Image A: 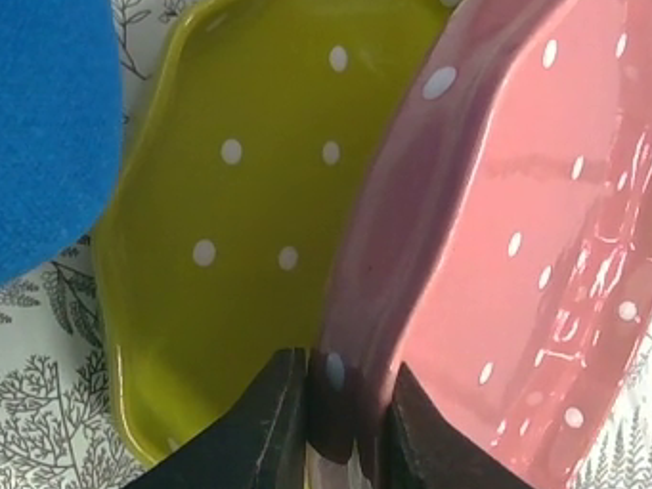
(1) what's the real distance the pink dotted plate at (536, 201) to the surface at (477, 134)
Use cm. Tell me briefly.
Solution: 10.8cm or so.
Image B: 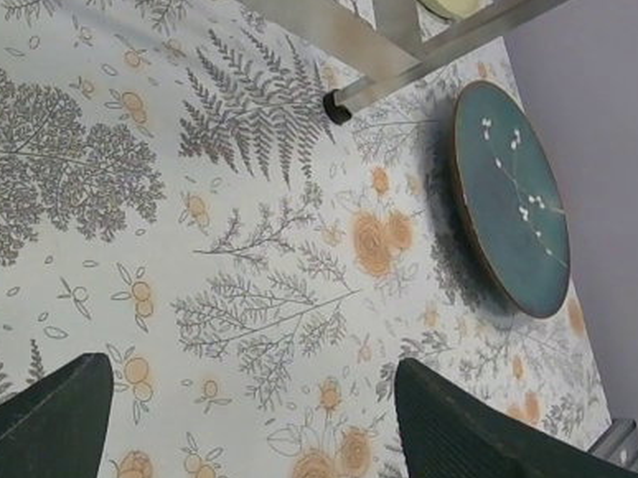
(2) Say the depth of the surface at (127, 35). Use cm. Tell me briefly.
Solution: Somewhere near 32.6cm.
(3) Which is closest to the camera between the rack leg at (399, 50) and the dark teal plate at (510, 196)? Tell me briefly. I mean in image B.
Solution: It looks like the rack leg is nearer.
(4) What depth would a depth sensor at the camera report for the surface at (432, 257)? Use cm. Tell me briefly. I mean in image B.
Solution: The depth is 50.6cm.
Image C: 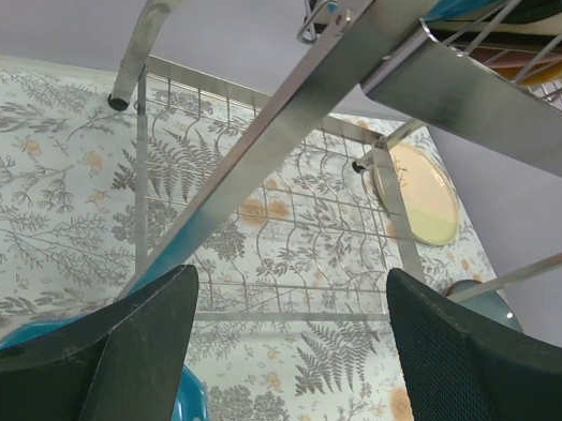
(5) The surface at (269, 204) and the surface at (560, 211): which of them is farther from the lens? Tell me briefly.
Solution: The surface at (560, 211), I'd say.
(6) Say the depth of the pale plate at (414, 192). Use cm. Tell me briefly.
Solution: The camera is 74.4cm from the pale plate at (414, 192).
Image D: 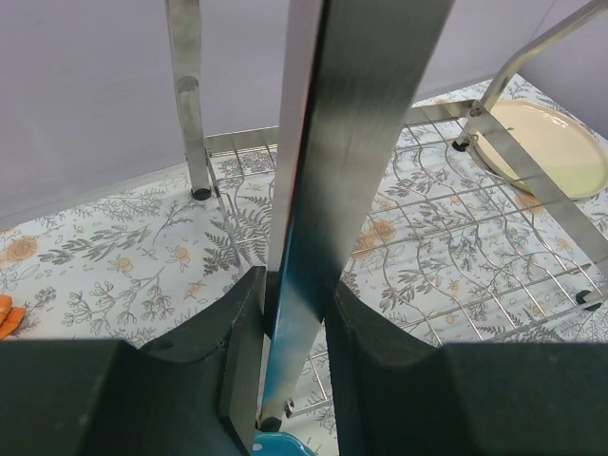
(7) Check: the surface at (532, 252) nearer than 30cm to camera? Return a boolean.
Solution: false
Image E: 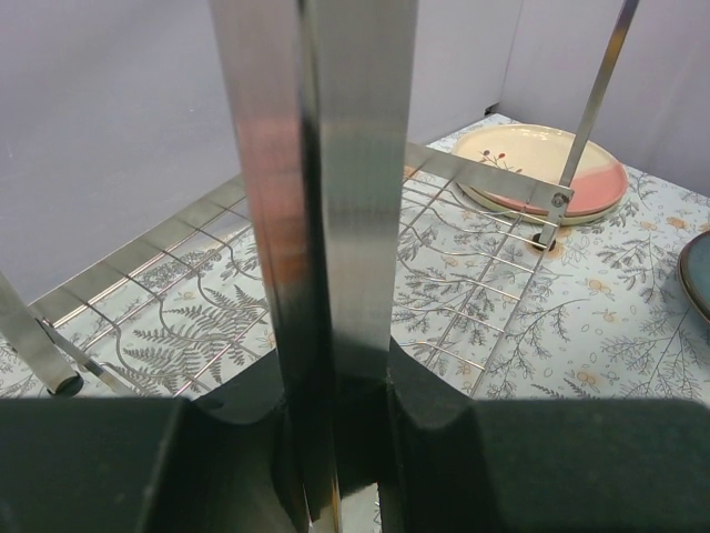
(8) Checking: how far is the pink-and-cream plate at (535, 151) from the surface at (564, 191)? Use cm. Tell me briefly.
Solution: My estimate is 21.8cm.
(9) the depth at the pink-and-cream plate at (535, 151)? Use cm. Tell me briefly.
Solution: The camera is 59.2cm from the pink-and-cream plate at (535, 151).
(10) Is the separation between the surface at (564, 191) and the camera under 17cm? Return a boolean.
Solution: false
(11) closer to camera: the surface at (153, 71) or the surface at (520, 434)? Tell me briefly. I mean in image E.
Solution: That would be the surface at (520, 434).
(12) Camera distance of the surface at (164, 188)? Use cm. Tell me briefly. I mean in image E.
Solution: Looks like 43.6cm.
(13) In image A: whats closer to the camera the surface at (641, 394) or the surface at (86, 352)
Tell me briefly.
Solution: Looks like the surface at (86, 352).
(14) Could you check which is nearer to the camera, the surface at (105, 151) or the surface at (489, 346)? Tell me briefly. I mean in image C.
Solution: The surface at (489, 346), by the look of it.
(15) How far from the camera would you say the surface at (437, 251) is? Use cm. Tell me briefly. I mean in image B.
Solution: Looks like 51.4cm.
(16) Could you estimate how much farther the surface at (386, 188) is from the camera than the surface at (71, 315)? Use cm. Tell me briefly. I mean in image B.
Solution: It's 22.2cm farther away.
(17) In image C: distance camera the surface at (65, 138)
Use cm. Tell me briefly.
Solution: That's 44.7cm.
